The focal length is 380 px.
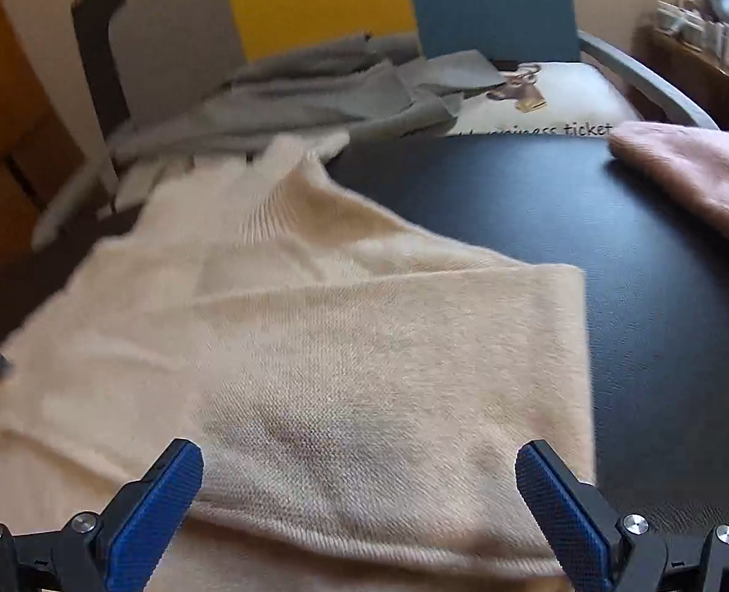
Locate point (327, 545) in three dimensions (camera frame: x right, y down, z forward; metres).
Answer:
(-0.015, 0.097, 0.125)

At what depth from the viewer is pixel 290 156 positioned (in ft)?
1.08

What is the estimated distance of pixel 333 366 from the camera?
183 mm

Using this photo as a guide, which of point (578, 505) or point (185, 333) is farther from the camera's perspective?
point (185, 333)

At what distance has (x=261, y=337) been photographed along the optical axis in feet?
0.65

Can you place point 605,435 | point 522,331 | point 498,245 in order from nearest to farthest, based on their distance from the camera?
point 605,435
point 522,331
point 498,245

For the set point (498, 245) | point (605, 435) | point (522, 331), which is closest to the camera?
point (605, 435)

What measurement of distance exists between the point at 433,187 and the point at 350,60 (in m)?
0.51

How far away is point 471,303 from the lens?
19.3cm

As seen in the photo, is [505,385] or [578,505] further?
[505,385]

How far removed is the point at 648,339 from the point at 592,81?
0.64 m

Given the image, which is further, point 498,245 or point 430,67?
point 430,67

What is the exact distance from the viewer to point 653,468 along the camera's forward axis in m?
0.12

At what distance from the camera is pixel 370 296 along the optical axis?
0.21m

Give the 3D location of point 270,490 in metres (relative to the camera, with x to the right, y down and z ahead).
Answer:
(-0.041, 0.084, 0.144)

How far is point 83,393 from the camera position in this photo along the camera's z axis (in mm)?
199

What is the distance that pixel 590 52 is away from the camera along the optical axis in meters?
0.61

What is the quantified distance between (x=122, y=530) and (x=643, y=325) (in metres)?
0.25

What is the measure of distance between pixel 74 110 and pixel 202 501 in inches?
61.82

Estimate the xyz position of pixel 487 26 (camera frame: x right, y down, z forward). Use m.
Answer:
(0.262, -0.584, 0.628)

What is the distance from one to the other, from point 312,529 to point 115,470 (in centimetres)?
12.3

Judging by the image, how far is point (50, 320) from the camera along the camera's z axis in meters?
0.28

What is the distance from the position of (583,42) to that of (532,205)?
0.75 meters
